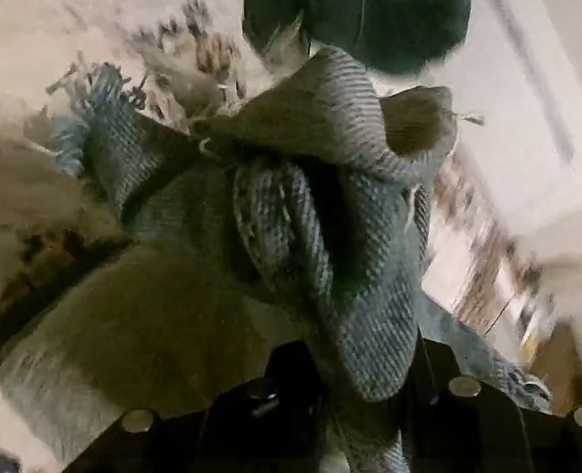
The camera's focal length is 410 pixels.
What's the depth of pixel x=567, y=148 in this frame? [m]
1.238 meters
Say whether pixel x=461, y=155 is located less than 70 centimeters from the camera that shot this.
No
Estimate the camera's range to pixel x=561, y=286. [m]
1.571 meters
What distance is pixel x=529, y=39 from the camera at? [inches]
44.0 inches
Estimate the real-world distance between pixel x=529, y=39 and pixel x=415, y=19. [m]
0.500 meters
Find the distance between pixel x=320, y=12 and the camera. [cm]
71.9 centimeters
